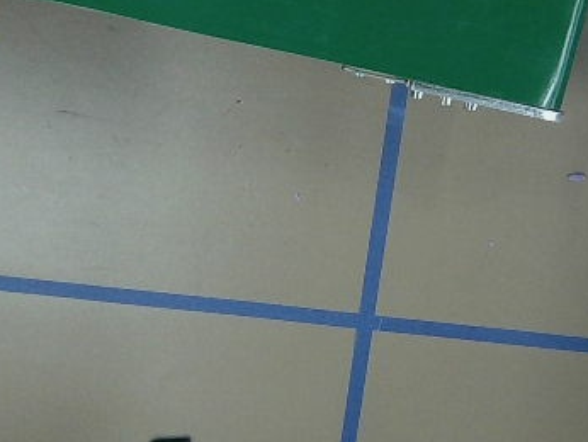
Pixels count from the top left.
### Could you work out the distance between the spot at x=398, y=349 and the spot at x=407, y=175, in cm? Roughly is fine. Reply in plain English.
From the spot at x=398, y=349 to the spot at x=407, y=175 it is 11 centimeters.

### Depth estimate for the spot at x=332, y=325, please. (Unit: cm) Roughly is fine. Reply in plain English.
The spot at x=332, y=325 sits 50 centimeters from the camera.

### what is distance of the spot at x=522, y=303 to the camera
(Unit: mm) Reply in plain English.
Looking through the camera, the spot at x=522, y=303 is about 491 millimeters away.

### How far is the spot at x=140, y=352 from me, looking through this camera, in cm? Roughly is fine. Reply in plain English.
From the viewpoint of this photo, the spot at x=140, y=352 is 52 centimeters away.

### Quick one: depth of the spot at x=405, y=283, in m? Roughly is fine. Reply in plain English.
Along the camera's viewing axis, the spot at x=405, y=283 is 0.49 meters out.

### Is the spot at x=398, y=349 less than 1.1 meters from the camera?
Yep

